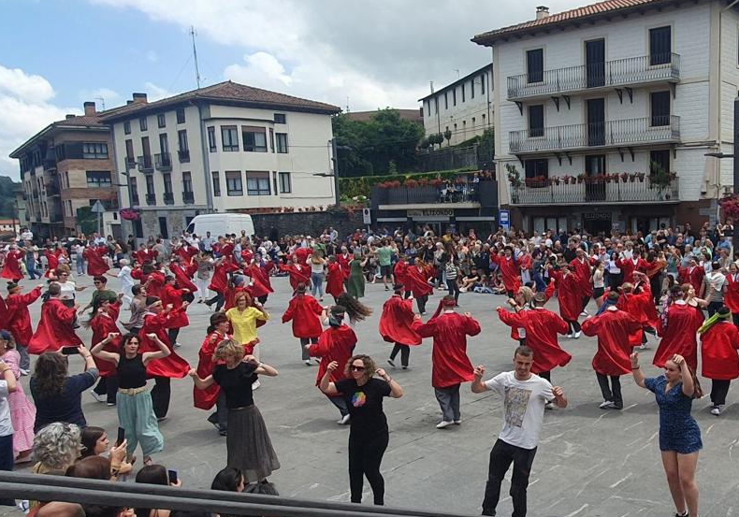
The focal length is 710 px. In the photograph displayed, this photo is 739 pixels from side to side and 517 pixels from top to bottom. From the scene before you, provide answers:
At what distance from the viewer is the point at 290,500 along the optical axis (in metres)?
2.38

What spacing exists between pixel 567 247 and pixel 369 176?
29909 mm

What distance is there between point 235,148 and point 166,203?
7.80 meters

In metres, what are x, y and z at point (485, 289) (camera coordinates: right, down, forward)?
(3.69, 0.99, 22.39)

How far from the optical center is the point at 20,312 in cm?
1288

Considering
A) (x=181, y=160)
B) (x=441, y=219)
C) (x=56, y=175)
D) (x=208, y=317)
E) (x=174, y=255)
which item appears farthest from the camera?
(x=56, y=175)

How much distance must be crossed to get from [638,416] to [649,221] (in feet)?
79.9

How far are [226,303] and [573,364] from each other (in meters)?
7.49

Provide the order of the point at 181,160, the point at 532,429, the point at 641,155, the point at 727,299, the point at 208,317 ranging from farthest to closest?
1. the point at 181,160
2. the point at 641,155
3. the point at 208,317
4. the point at 727,299
5. the point at 532,429

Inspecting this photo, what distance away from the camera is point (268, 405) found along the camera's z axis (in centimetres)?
1056

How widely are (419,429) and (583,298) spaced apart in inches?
266

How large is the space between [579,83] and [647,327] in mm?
23663

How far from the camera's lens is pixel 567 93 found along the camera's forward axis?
110 ft

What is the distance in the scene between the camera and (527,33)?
3470cm

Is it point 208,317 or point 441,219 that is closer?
point 208,317

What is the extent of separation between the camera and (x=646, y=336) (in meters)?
14.1

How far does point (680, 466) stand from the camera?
19.3 ft

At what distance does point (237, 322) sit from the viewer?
10.4 metres

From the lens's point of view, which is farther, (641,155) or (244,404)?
(641,155)

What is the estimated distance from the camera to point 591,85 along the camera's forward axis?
3281cm

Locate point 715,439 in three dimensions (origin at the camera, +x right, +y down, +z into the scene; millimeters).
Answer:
(4174, 2190, 8286)

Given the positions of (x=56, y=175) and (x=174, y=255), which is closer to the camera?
(x=174, y=255)

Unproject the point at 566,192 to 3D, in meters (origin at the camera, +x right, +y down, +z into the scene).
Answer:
(9.37, -3.14, 33.52)
